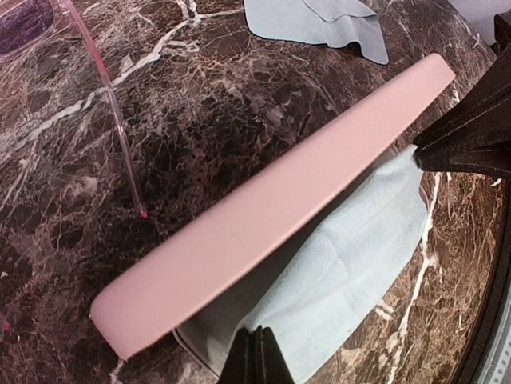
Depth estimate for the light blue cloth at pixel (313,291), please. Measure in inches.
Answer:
5 inches
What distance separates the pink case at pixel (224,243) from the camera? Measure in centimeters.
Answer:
5 centimeters
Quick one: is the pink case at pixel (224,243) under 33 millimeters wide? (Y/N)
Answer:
Y
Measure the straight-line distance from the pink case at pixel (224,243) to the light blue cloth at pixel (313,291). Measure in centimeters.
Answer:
8 centimeters
